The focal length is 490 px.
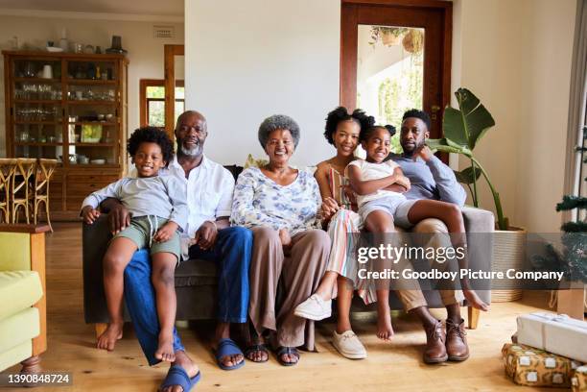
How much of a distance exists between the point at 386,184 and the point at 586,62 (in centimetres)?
180

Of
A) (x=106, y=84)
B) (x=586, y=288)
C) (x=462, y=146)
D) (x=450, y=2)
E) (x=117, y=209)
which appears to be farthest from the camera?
(x=106, y=84)

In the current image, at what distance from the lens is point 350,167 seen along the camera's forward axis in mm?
2570

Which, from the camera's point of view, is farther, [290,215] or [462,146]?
[462,146]

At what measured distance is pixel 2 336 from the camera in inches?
66.7

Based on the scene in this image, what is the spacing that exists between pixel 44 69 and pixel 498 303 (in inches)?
252

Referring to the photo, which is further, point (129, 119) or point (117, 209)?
point (129, 119)

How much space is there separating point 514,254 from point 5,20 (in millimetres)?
7318

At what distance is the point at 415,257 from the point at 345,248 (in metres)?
0.34

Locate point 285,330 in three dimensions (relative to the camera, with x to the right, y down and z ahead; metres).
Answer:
(-0.04, 0.60, 2.18)

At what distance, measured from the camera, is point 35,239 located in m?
1.95

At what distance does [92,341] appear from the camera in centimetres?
241

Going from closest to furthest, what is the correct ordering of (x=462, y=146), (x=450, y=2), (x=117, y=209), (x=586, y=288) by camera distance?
1. (x=117, y=209)
2. (x=586, y=288)
3. (x=462, y=146)
4. (x=450, y=2)

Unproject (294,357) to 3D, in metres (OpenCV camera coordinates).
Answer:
(0.01, 0.71, 2.15)

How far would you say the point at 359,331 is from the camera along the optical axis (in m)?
2.57

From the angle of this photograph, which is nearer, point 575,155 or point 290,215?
point 290,215

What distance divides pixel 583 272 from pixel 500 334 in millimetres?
623

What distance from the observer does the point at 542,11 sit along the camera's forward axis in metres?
3.74

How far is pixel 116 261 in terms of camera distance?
204 cm

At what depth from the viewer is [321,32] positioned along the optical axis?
3686 millimetres

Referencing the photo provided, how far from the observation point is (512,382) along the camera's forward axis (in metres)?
1.98

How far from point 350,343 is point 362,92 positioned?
2.35m

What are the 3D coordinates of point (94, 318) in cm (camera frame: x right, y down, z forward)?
(-92, 56, 224)
